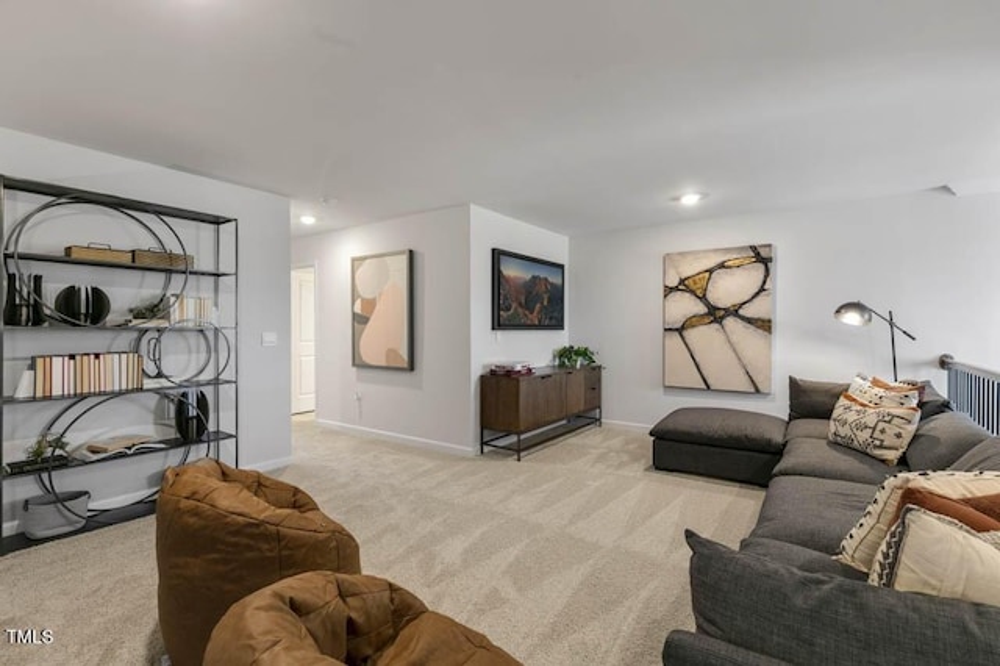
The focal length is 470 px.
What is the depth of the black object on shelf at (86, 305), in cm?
285.5
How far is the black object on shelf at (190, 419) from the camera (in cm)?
336.3
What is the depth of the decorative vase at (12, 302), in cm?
267.5
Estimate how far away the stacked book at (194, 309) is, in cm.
335.4
